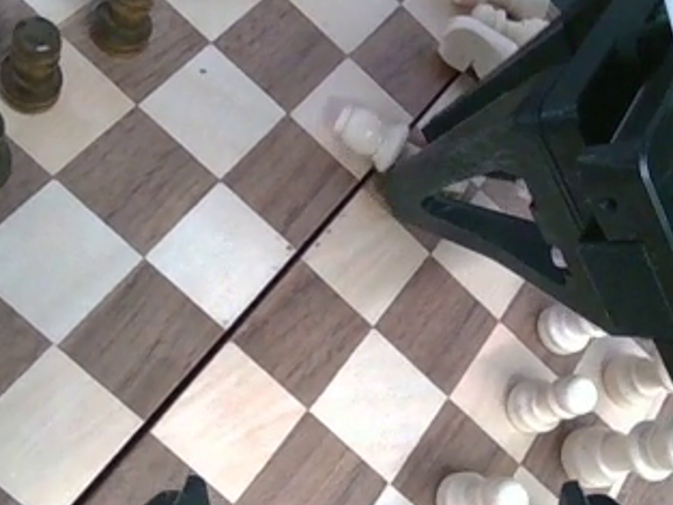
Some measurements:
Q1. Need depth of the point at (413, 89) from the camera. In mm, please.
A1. Estimated at 266 millimeters.

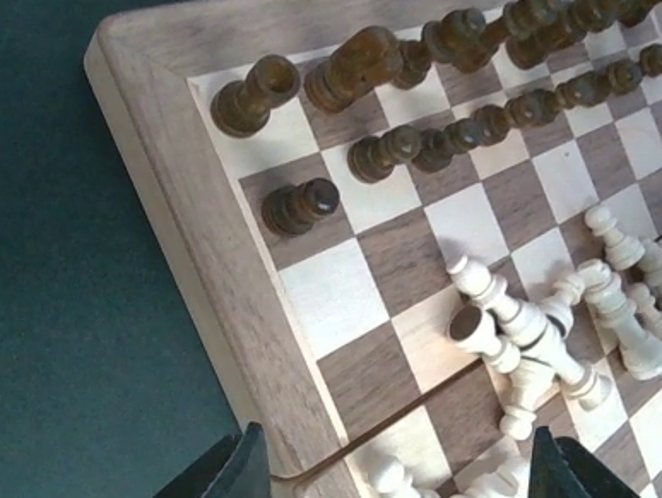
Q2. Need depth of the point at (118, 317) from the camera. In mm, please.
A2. Estimated at 207 millimeters.

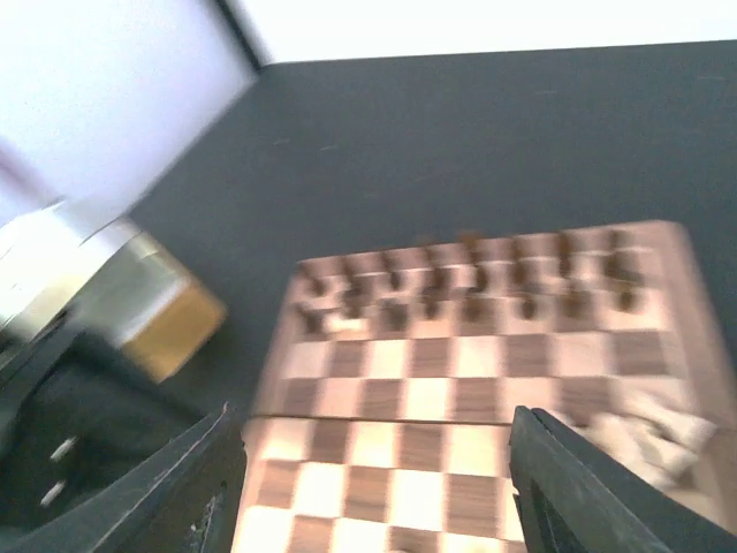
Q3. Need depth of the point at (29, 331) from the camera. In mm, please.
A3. Estimated at 183 millimeters.

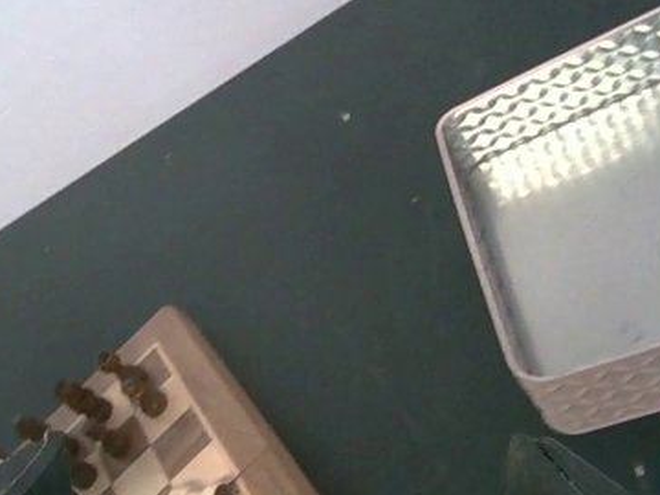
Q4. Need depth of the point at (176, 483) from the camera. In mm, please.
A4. Estimated at 366 millimeters.

